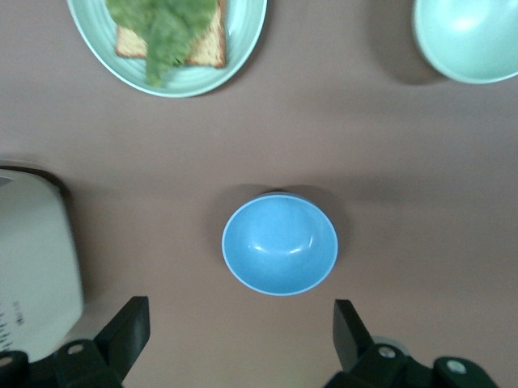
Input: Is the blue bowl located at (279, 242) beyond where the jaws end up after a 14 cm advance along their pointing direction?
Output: yes
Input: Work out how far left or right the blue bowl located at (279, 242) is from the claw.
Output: 34 mm right.
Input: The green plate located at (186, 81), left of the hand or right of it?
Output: Left, I think.
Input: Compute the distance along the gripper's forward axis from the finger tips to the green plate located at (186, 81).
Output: Around 197 mm forward.
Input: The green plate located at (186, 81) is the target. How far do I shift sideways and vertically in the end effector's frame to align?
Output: It's 73 mm left and 174 mm up.
